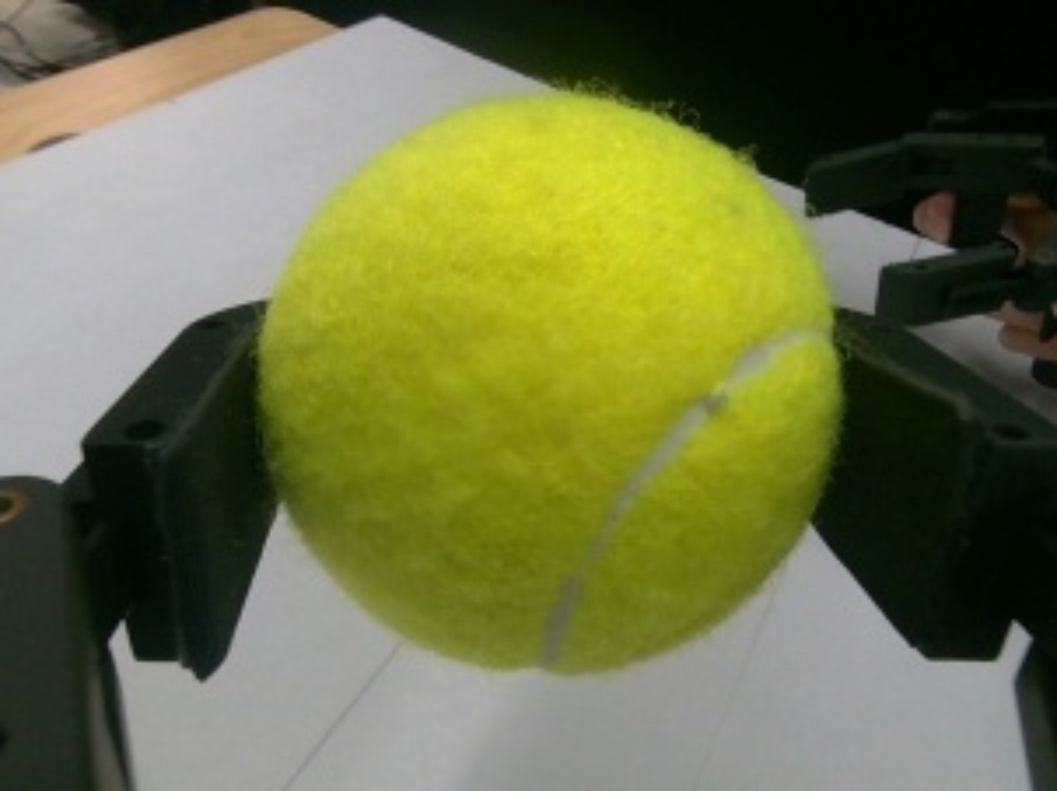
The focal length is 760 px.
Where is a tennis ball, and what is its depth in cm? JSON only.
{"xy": [551, 376], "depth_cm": 5.8}
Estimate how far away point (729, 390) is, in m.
0.060
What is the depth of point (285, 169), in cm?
39.5
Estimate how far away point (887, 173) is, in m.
0.320
